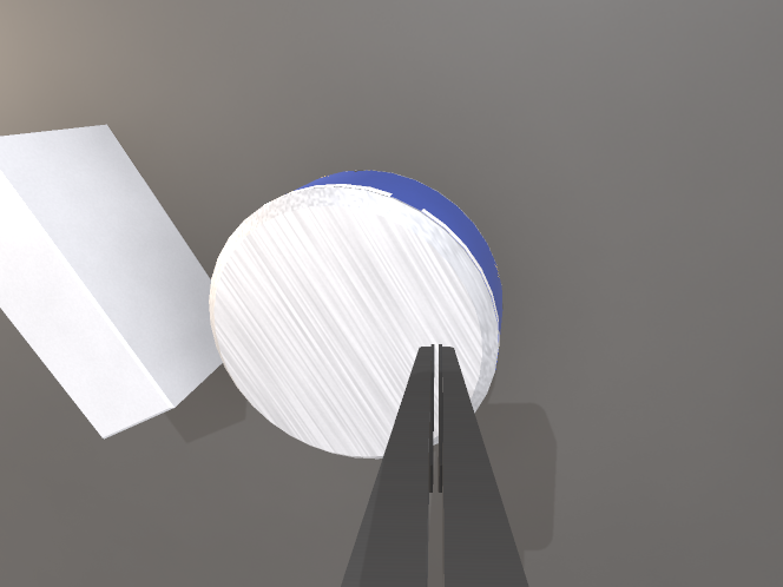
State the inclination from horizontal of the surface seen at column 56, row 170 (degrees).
90 deg.
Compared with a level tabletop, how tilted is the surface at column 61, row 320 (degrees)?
0 deg.
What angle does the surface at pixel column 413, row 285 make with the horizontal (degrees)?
0 deg.
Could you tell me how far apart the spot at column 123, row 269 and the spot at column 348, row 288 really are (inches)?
2.8 inches.
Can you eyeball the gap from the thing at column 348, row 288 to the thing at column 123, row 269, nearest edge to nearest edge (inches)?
0.4 inches.
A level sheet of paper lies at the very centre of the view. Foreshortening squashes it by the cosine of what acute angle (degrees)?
27 deg.
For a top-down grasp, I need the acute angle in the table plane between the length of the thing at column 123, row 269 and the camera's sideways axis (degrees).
60 deg.
